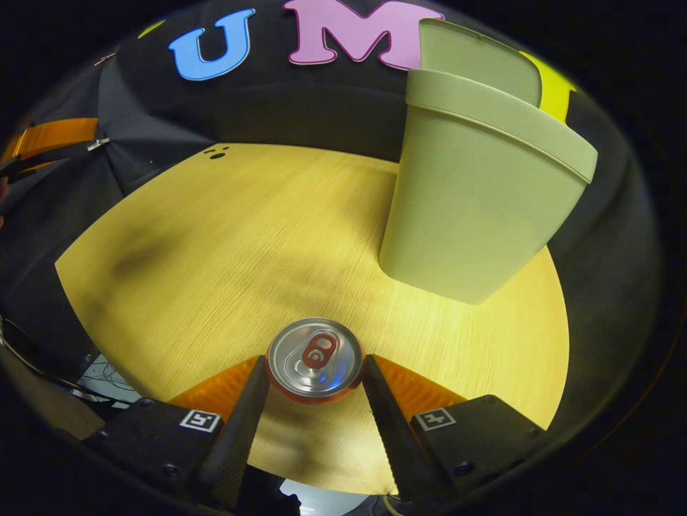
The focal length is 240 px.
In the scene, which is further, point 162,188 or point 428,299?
point 162,188

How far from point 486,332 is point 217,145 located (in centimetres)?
99.1

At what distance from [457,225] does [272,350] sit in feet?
0.640

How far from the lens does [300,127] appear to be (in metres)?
0.554

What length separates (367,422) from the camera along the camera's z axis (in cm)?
16.0

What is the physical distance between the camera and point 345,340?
5.07 inches

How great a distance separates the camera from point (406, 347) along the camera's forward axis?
0.225 meters

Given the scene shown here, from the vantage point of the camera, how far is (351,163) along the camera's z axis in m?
0.551

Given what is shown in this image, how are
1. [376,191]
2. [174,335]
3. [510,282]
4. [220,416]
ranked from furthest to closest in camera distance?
[376,191]
[510,282]
[174,335]
[220,416]

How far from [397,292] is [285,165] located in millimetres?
452

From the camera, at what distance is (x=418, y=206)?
20.7cm

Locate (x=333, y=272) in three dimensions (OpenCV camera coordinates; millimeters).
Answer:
(-13, 21, 293)

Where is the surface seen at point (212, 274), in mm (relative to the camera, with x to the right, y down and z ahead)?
(-176, 24, 276)

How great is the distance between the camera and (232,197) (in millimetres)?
413

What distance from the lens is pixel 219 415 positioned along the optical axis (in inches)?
2.50

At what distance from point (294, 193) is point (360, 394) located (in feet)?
1.306

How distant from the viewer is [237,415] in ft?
0.219

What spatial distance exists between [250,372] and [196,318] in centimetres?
16.7

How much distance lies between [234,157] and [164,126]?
0.406 metres

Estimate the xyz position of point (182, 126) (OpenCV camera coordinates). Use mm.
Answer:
(-579, -583, 577)

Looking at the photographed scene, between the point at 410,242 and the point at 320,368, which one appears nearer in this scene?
the point at 320,368

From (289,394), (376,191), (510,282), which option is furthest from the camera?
(376,191)

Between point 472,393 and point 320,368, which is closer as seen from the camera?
point 320,368
